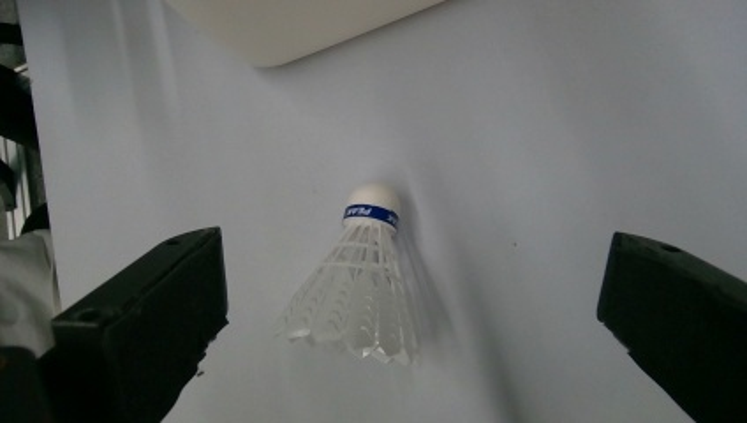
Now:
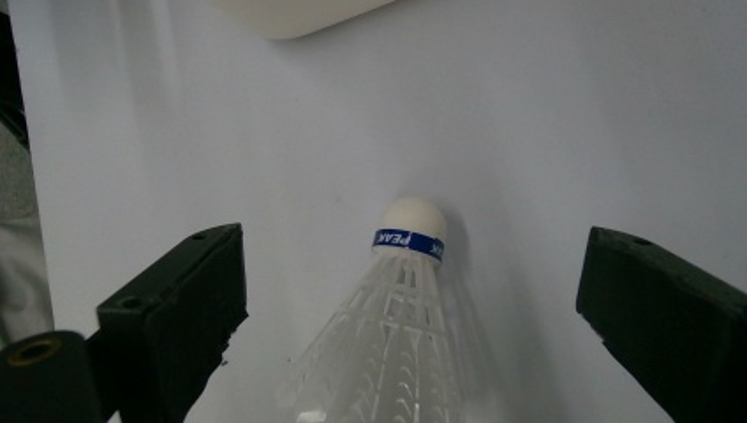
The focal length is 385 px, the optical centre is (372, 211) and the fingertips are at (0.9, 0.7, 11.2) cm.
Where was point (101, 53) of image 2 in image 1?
[108, 75]
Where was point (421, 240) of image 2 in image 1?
[380, 211]
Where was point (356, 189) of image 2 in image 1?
[328, 181]
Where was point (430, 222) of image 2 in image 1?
[387, 199]
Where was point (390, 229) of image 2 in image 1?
[355, 204]
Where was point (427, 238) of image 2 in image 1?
[384, 210]
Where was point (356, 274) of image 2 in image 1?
[328, 245]
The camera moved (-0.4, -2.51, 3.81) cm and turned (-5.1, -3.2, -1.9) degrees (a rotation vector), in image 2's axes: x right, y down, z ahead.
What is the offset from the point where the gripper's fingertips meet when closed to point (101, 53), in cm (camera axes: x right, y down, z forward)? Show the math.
Same point in image 1: (108, 75)
Lens distortion: small
Corrected for the turn = (108, 75) rotated by (5.1, 3.2, 1.9) degrees = (135, 32)
Shift in x = 135 - 101 = 34 px
Pixels from centre = 135 - 372 = -237 px
Depth = (focal length · move right - pixels from centre · move ahead) / shift = (385 · (-0.4) - (-237) · 3.81) / 34 = (-154 - (-902.97)) / 34 = 748.97 / 34 = 22.0 cm
Right of the camera ≈ -15.7 cm
Down from the camera ≈ -9.1 cm
From the fingertips = (right, down, depth) - fingertips = (-15.7, -9.1, 22.0) - (0.9, 0.7, 11.2) = (-16.6, -9.8, 10.8) cm
Is that point where the fingertips would close? no
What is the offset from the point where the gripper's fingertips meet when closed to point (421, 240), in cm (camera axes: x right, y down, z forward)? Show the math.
Same point in image 1: (380, 211)
Lens distortion: small
Corrected for the turn = (380, 211) rotated by (5.1, 3.2, 1.9) degrees = (402, 177)
Shift in y = 177 - 240 = -63 px
Pixels from centre = 177 - 211 = -34 px
Depth = (focal length · move down - pixels from centre · move ahead) / shift = (385 · (-2.51) - (-34) · 3.81) / (-63) = (-966.35 - (-129.54)) / (-63) = -836.81 / (-63) = 13.3 cm
Right of the camera = (x - centre x) · depth / focal length = (421 - 372) · 13.3 / 385 = 1.7 cm
Down from the camera = (y - centre y) · depth / focal length = (240 - 211) · 13.3 / 385 = 1.0 cm
From the fingertips = (right, down, depth) - fingertips = (1.7, 1.0, 13.3) - (0.9, 0.7, 11.2) = (0.8, 0.3, 2.1) cm
Is that point where the fingertips would close? no
